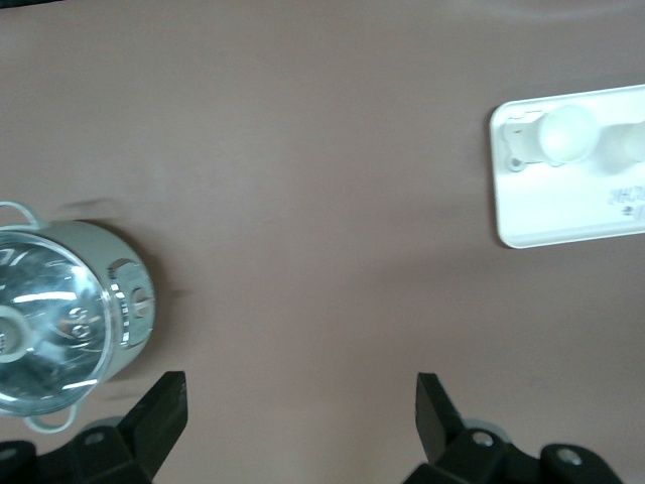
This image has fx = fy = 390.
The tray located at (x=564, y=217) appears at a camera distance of 60 cm.
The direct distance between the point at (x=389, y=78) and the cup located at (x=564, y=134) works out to 25 cm.
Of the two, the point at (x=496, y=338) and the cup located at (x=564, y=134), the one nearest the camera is the cup located at (x=564, y=134).
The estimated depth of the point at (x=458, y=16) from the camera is 57 cm.
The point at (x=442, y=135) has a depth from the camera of 59 cm.
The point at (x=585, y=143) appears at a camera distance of 52 cm.
